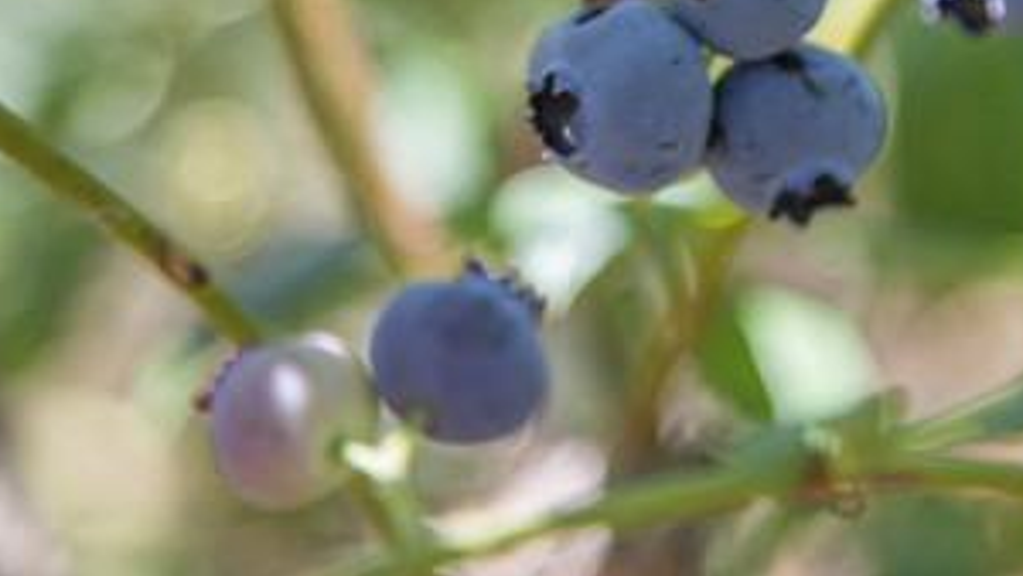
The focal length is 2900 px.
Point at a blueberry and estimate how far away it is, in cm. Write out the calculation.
Pixel: (622, 93)
Opposite edges: (567, 15), (676, 178)
Size in the image = √((676 - 567)² + (178 - 15)²) = 196 px
True size ≈ 1.4 cm
Distance = focal length · true size / size in the image = 2900 · 1.4 / 196 = 20.7 cm
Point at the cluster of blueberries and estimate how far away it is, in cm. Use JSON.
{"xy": [762, 25], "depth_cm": 20.8}
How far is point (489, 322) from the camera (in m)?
0.221
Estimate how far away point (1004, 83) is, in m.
0.303
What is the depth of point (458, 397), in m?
0.219
